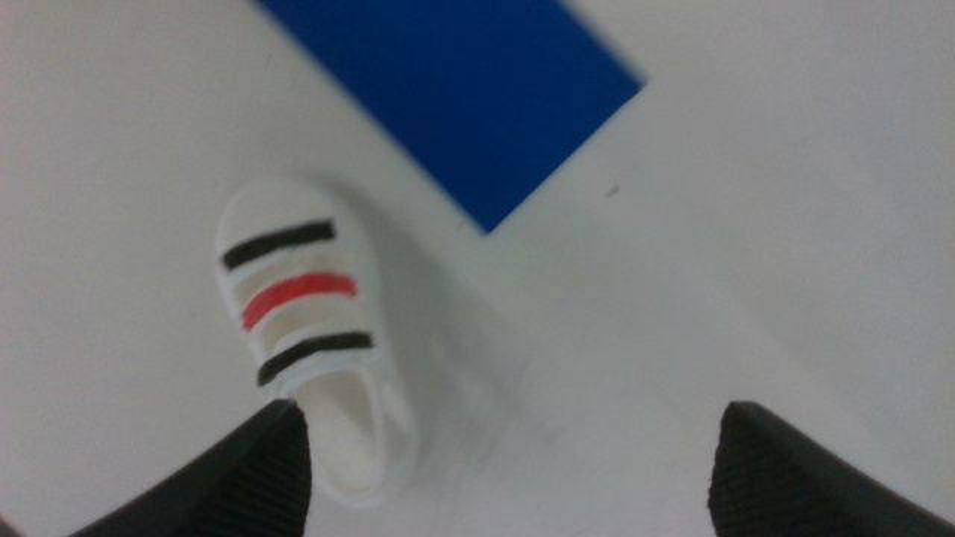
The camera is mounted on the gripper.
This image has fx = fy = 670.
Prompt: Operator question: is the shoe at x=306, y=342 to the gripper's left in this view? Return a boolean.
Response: true

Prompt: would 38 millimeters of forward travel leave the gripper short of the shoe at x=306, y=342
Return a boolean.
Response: true

